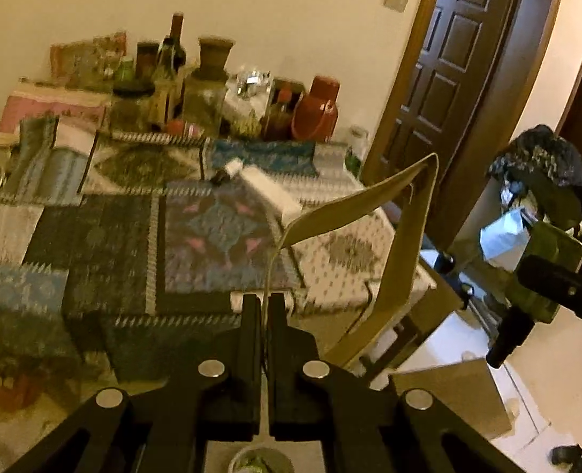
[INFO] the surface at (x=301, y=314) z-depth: 44 cm
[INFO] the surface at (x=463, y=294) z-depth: 149 cm
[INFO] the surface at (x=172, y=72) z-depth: 65 cm
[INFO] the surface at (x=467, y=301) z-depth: 150 cm
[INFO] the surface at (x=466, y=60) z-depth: 144 cm
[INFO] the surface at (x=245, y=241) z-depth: 50 cm
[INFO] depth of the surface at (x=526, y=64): 115 cm
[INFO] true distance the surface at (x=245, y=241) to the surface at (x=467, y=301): 144 cm
